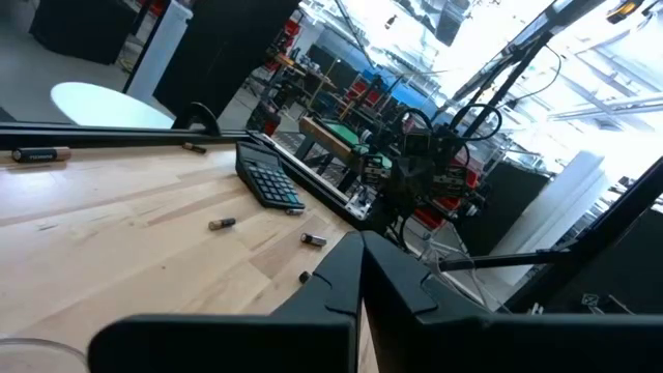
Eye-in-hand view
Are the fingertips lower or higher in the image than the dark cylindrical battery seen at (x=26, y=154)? The fingertips are lower in the image.
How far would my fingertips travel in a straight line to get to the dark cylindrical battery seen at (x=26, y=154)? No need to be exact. 39 centimetres in a straight line.
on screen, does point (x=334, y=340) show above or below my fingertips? Point (x=334, y=340) appears below the fingertips in the frame.
